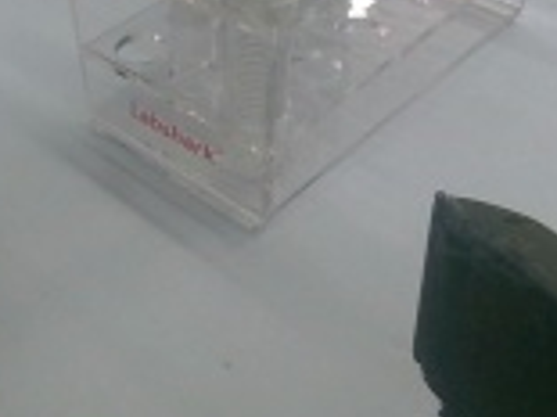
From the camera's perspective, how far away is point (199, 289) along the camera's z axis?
225mm

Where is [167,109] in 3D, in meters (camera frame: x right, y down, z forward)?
(-0.035, -0.030, 0.240)

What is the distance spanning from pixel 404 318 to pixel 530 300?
137 millimetres

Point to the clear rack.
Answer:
(224, 138)

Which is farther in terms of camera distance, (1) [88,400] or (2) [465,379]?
(1) [88,400]

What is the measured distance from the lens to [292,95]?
22.4 centimetres

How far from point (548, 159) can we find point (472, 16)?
7.6cm

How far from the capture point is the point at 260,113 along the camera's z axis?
0.698 feet

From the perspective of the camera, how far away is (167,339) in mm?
211

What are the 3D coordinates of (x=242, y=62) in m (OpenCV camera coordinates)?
(-0.010, -0.038, 0.207)

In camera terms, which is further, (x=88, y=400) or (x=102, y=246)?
(x=102, y=246)

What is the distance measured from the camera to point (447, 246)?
10.1 centimetres

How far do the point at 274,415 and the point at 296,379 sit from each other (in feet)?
0.041

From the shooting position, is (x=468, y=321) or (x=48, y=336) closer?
(x=468, y=321)

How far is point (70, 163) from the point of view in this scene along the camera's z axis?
0.259 m

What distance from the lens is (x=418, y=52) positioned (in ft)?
0.967

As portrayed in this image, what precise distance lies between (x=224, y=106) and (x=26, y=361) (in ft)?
0.293

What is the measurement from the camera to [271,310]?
221mm
